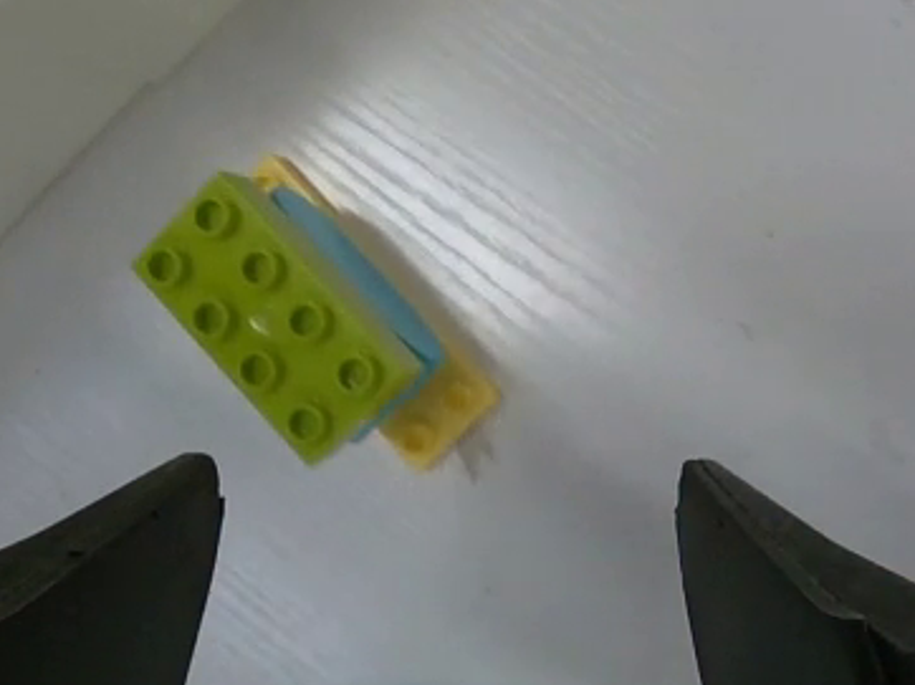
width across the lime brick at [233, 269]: 0.033 meters
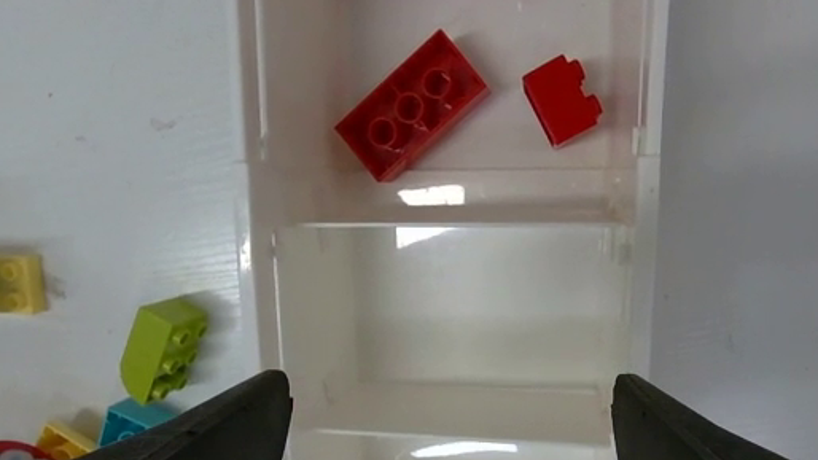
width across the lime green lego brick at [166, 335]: 0.032 meters
